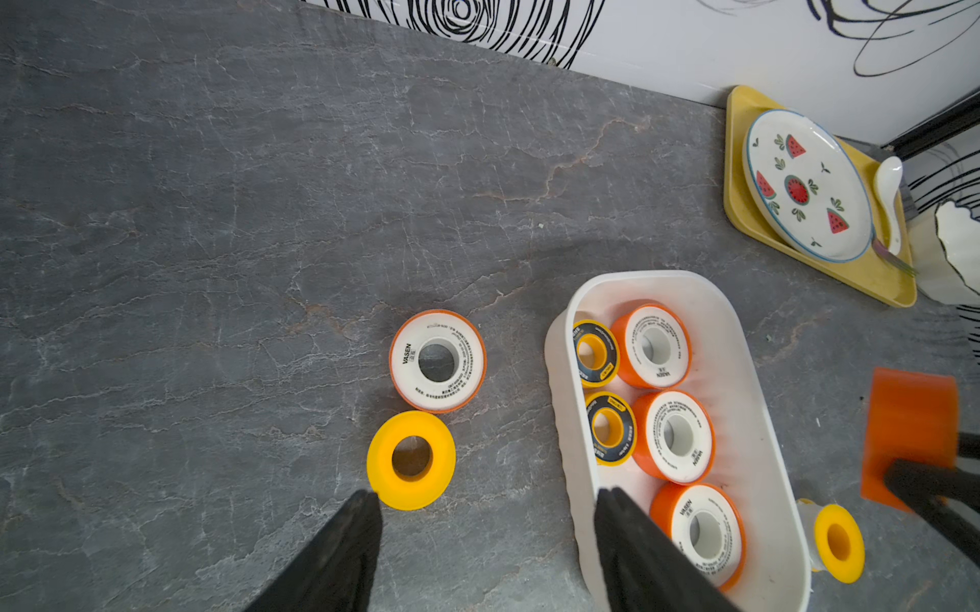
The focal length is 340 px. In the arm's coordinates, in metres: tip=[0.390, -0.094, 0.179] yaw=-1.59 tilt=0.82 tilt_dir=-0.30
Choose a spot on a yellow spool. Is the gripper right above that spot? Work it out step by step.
Yellow spool: pixel (411, 460)
Where the gripper would land: (420, 455)
Error right in the image ≈ -0.006 m
Error up in the image ≈ -0.003 m
Image right, in the arm's axes = (cos(yaw), sin(yaw)) = (cos(-1.59), sin(-1.59)) = (-0.019, -1.000)
Image up, in the arm's axes = (-sin(yaw), cos(yaw)) = (1.000, -0.019)
Move = error right * image right + error up * image up = -0.006 * (-0.019, -1.000) + (-0.003) * (1.000, -0.019) = (-0.003, 0.006) m
New position = tip + move = (0.390, -0.094) + (-0.003, 0.006) = (0.387, -0.088) m
Length of the move = sqrt((-0.003)^2 + 0.006^2) = 0.007 m
Lined up (within 0.02 m)? 0.007 < 0.02, so yes
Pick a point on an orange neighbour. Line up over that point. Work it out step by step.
Orange neighbour: pixel (438, 360)
Where the gripper would land: (420, 455)
Error right in the image ≈ 0.011 m
Error up in the image ≈ 0.065 m
Image right, in the arm's axes = (cos(yaw), sin(yaw)) = (cos(-1.59), sin(-1.59)) = (-0.019, -1.000)
Image up, in the arm's axes = (-sin(yaw), cos(yaw)) = (1.000, -0.019)
Move = error right * image right + error up * image up = 0.011 * (-0.019, -1.000) + 0.065 * (1.000, -0.019) = (0.065, -0.012) m
New position = tip + move = (0.390, -0.094) + (0.065, -0.012) = (0.455, -0.106) m
Length of the move = sqrt(0.065^2 + (-0.012)^2) = 0.066 m
Lined up to begin with (within 0.02 m)? 0.066 >= 0.02, so no
